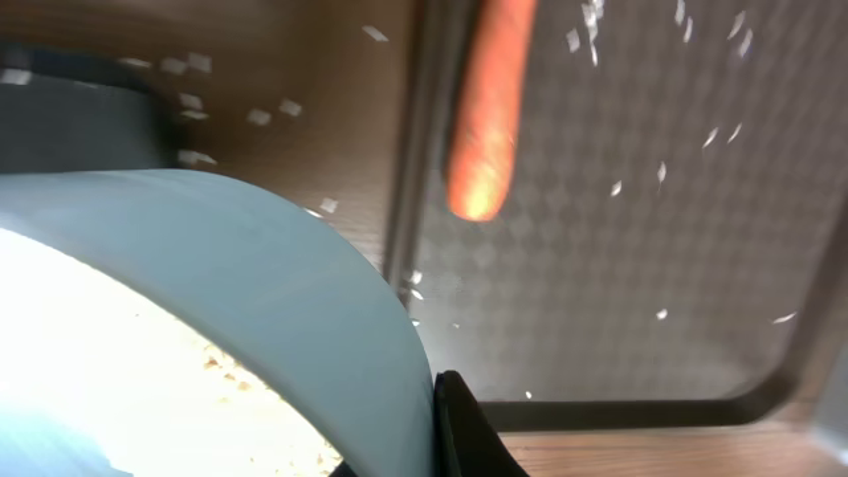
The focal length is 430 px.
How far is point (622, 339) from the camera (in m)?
0.269
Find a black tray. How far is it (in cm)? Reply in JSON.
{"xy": [710, 245], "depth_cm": 26.3}
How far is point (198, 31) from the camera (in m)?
0.179
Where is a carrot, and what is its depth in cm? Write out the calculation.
Location: (490, 100)
Edge pixels: (459, 104), (519, 112)
Size in the image = √((519 − 459)² + (112 − 104)²) = 61 px
Actual size ≈ 2.7 cm
Depth = focal length × actual size ÷ size in the image = 430 × 2.7 ÷ 61 = 19.0 cm
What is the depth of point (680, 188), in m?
0.247
